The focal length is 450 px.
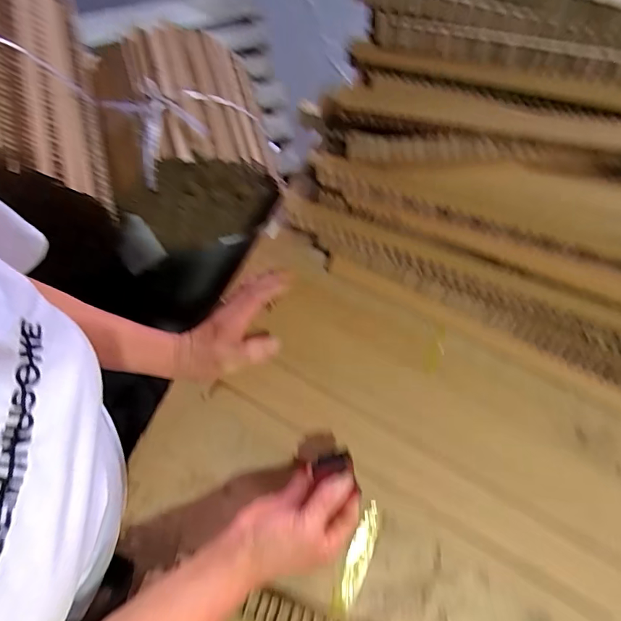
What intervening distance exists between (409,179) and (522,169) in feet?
0.42

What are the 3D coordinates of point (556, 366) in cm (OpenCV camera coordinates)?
(28.9, 6.5, 52.4)

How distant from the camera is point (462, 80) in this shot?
1.646 feet

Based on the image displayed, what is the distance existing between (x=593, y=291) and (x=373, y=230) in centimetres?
25.7

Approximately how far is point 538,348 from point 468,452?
151 mm

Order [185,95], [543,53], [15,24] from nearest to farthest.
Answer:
1. [543,53]
2. [15,24]
3. [185,95]

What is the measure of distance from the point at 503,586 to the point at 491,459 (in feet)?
0.41

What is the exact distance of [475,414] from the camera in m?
0.51

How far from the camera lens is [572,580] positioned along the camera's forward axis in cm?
46.4

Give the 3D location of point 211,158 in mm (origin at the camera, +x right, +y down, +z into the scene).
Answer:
(-208, -322, 935)

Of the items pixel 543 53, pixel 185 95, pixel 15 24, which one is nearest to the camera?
pixel 543 53

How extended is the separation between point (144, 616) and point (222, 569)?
65mm

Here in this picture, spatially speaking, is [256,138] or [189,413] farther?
[256,138]

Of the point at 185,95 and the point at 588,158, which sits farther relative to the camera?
the point at 185,95

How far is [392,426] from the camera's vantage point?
1.650ft

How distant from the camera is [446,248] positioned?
52.8 cm

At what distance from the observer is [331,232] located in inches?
21.87

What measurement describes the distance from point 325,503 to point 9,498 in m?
0.26

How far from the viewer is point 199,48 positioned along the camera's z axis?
97.4cm

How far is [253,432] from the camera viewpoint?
52.6 cm

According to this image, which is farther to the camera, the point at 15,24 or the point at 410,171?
the point at 15,24

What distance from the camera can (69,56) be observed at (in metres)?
0.88

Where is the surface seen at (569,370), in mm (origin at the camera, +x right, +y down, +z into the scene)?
(302, 70, 520)
